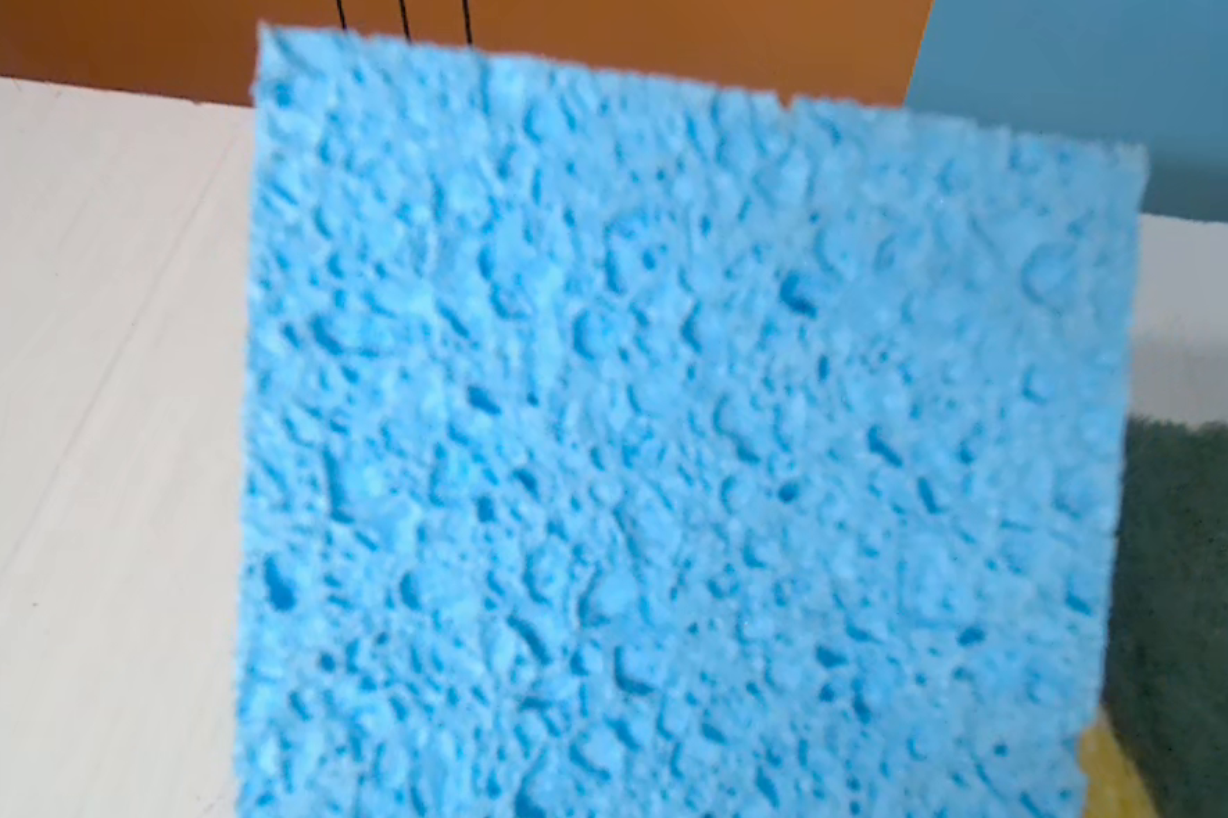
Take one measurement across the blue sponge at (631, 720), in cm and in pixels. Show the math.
Real size ≈ 7.1 cm
Endpoints: (238, 708), (1077, 735)
Size in the image = √((1077 - 238)² + (735 - 708)²) = 839 px
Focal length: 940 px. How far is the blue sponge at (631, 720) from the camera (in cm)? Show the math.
Distance = focal length × real size / size in the image = 940 × 7.1 / 839 = 8.0 cm
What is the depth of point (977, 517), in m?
0.079
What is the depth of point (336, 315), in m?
0.074
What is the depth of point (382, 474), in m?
0.075
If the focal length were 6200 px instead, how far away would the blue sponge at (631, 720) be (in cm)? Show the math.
Distance = focal length × real size / size in the image = 6200 × 7.1 / 839 = 52.5 cm
